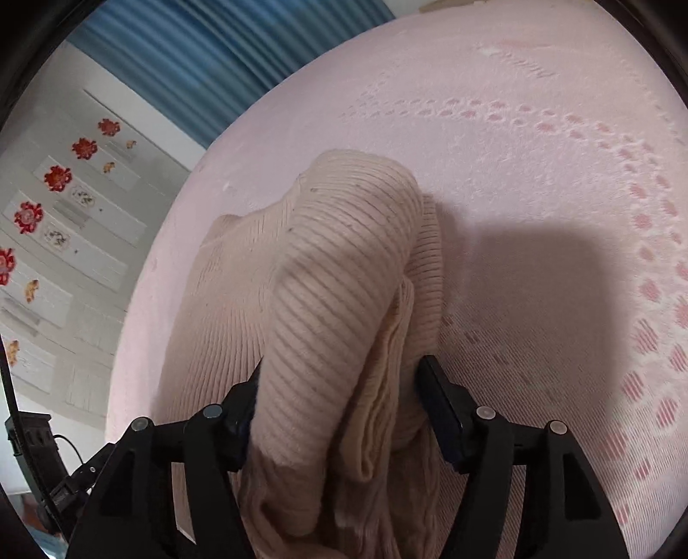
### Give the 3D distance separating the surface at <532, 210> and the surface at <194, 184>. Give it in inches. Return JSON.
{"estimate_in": 42.6}

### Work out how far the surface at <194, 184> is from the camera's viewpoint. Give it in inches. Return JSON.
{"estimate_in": 33.5}

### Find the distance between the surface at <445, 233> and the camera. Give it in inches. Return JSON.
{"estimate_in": 6.5}

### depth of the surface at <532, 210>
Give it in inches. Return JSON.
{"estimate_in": 5.3}

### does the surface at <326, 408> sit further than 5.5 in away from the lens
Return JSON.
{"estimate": false}

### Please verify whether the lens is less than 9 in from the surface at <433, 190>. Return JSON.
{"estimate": true}

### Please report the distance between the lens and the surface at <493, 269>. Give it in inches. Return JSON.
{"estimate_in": 5.4}

